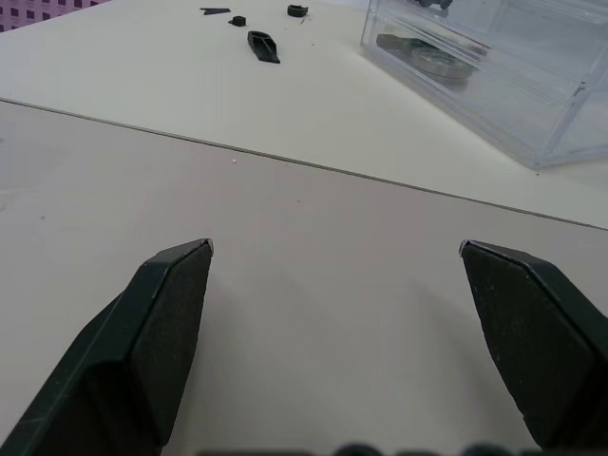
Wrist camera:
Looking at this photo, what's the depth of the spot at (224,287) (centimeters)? 11.3
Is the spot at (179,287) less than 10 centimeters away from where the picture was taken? yes
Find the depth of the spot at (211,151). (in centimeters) 17.3
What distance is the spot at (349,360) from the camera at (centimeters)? 10.2
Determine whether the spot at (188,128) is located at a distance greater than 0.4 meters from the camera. no
